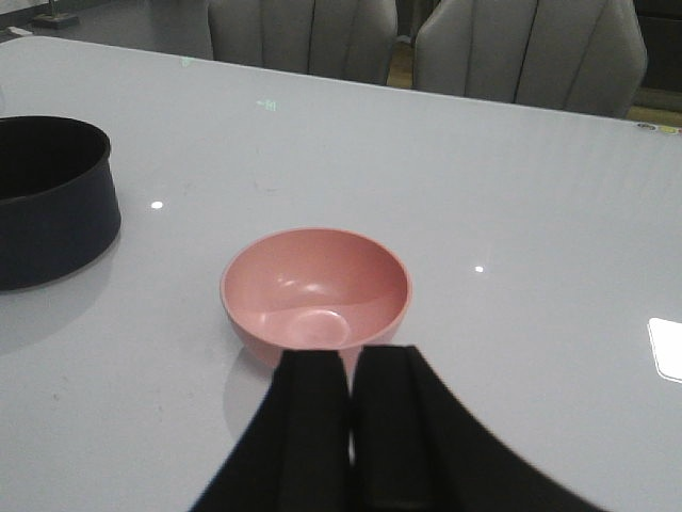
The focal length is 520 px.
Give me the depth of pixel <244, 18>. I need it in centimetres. Roughly 132.5 centimetres
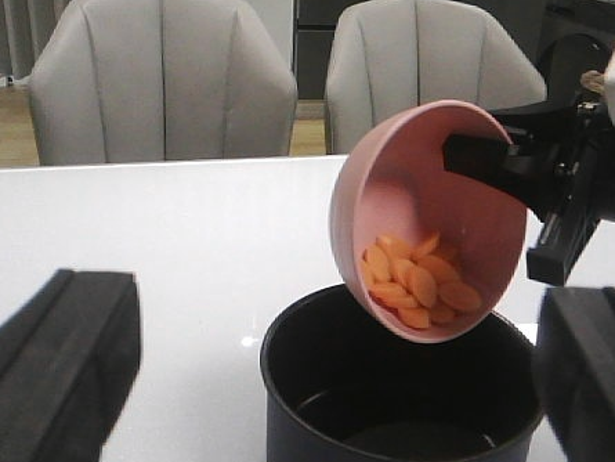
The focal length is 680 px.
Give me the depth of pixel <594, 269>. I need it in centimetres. Roughly 69.8 centimetres
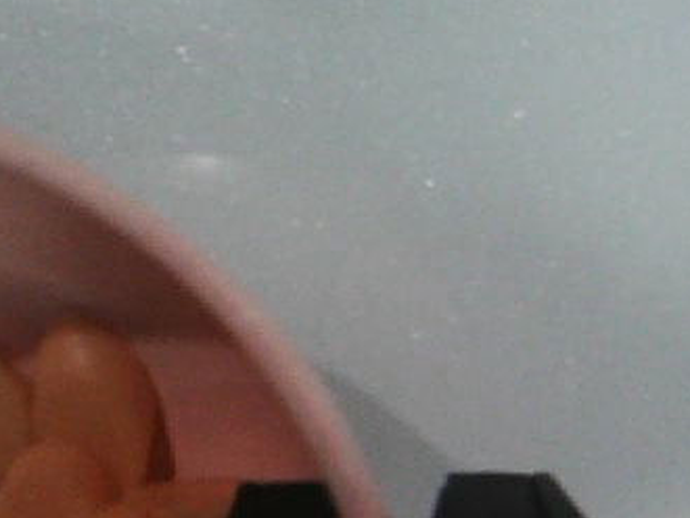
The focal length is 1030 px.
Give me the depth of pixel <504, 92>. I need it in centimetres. Roughly 15.0 centimetres
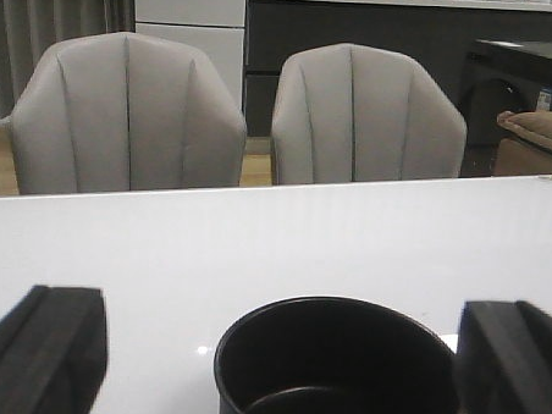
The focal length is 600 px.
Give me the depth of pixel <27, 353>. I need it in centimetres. Roughly 8.9 centimetres
